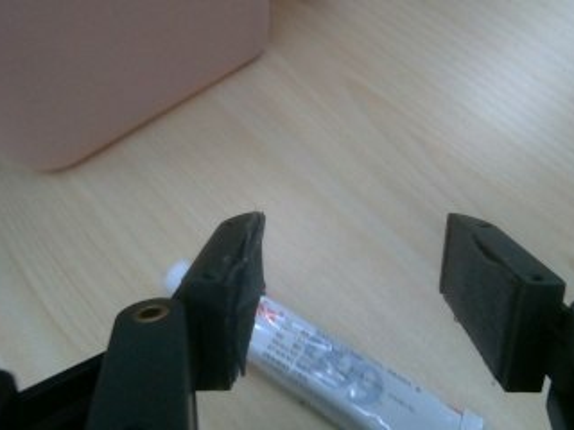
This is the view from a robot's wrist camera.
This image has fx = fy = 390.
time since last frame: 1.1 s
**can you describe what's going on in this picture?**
two black gripper fingers are over a light wood surface, with a white tube lying near the left finger and part of a pink object in the top left corner.

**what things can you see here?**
a white tube, a pink box-like object, black gripper fingers, a wooden surface

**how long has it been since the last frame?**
1.1 s

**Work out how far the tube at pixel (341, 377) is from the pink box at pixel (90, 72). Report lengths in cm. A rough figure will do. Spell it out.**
Fifteen centimetres.

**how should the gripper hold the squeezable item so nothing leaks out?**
gently, without squeezing hard

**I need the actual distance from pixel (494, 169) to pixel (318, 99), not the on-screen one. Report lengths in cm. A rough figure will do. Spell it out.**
Ten centimetres.

